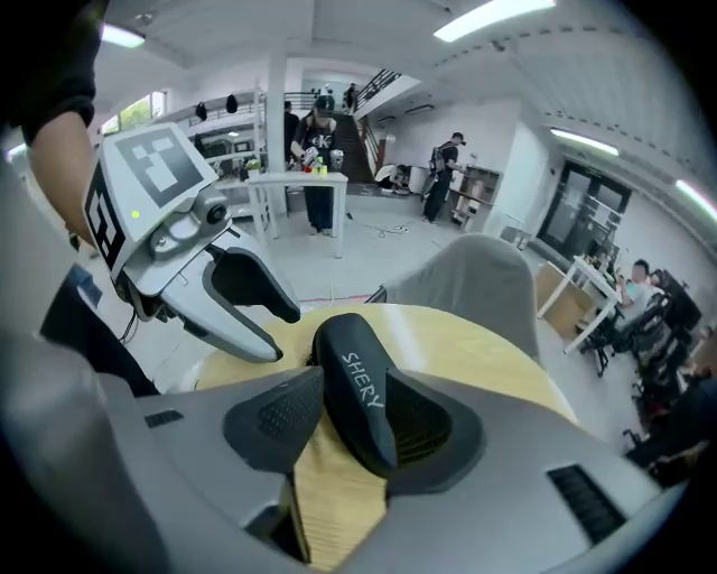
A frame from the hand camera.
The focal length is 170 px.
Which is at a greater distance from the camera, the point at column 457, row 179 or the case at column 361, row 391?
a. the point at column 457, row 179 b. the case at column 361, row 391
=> a
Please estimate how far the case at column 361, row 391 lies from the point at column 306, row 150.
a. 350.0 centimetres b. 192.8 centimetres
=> b
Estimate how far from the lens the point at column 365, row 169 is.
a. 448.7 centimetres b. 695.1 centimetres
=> a
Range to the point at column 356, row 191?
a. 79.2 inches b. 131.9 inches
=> b
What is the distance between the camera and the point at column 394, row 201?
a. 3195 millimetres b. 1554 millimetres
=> a
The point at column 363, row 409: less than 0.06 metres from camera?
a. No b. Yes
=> a
